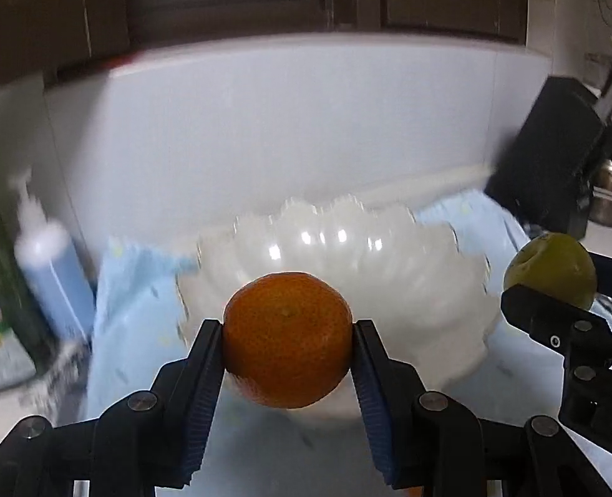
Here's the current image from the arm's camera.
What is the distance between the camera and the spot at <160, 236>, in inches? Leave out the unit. 15.8
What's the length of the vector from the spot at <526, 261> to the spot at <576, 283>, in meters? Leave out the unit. 0.027
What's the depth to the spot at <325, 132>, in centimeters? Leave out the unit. 42.6
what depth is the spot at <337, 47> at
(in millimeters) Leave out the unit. 373
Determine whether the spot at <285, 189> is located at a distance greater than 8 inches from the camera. Yes.
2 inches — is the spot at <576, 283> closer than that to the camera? No.
